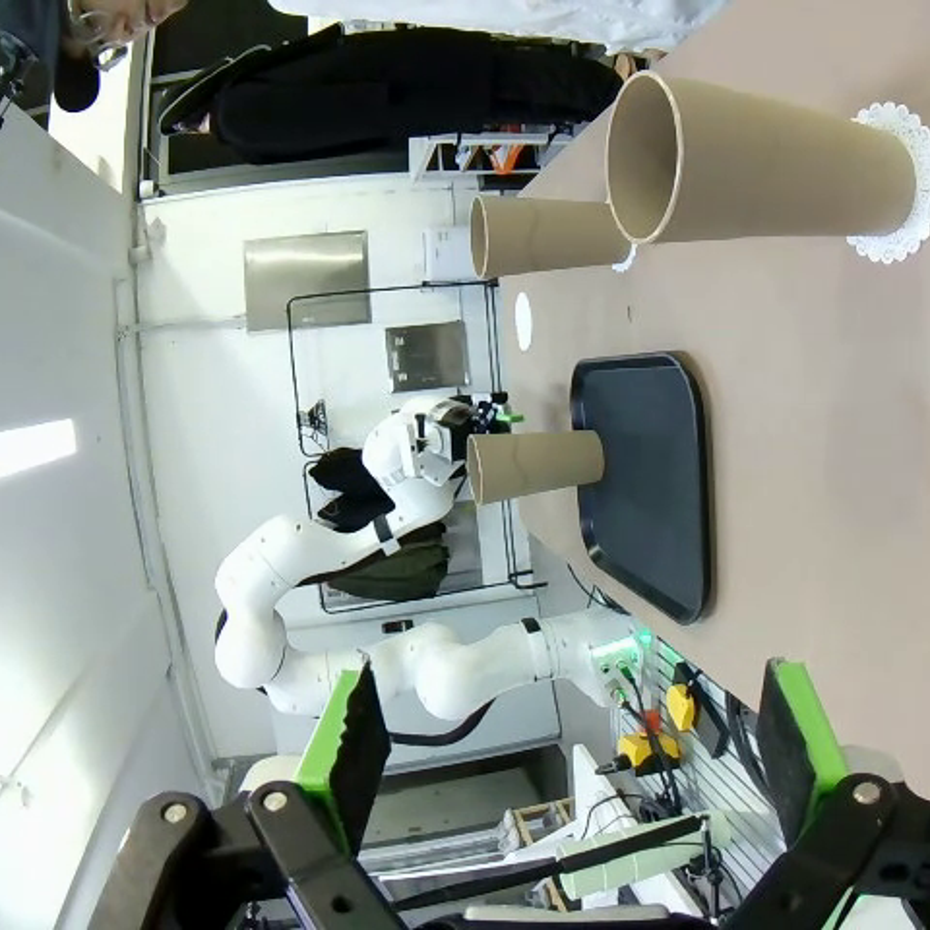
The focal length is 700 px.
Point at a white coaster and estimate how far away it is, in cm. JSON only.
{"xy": [892, 117], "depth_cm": 33.3}
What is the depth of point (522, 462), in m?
0.815
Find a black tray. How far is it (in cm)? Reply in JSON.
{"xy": [648, 512], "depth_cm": 74.6}
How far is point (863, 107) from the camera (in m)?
0.353
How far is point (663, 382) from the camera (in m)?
0.674
